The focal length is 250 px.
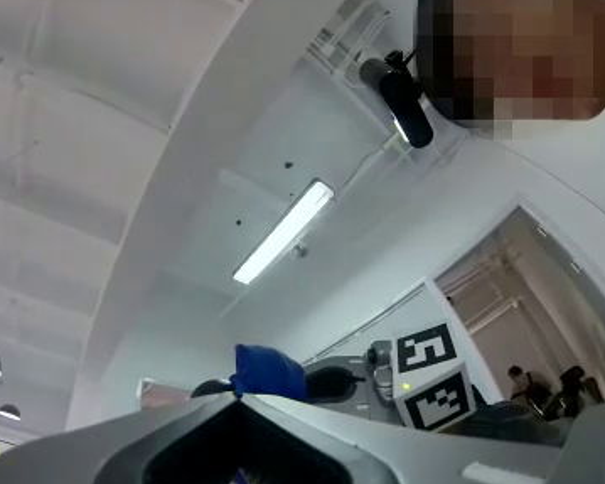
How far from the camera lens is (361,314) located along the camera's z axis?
2506 millimetres

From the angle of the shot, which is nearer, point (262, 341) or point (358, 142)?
point (358, 142)

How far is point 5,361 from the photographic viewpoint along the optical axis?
226.1cm

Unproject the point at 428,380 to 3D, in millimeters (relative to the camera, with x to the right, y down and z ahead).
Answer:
(107, 107, 187)

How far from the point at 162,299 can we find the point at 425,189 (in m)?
3.439

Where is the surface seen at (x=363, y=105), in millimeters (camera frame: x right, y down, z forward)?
(534, -1129, 2075)

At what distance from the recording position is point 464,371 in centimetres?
18.7

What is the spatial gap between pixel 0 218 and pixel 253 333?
3589 mm

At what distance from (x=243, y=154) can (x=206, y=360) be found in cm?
265.5

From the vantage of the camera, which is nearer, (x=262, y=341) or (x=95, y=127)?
(x=95, y=127)

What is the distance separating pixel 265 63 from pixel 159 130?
5.872 feet

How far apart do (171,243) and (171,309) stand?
2545 mm

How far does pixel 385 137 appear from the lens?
2.709 m

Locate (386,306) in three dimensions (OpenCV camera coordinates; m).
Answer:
(0.798, 0.578, 2.361)

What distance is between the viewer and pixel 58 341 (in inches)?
107.48

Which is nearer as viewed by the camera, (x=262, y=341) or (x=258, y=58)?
(x=258, y=58)

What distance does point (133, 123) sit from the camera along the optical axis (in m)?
1.863

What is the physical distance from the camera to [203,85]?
2.208ft

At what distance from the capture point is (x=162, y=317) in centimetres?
289.8

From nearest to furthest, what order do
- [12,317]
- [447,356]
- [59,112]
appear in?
[447,356] → [59,112] → [12,317]

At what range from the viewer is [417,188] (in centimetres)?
277.8

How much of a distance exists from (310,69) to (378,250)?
6.030 feet

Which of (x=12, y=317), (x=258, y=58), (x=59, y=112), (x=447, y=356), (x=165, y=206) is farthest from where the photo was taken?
(x=12, y=317)
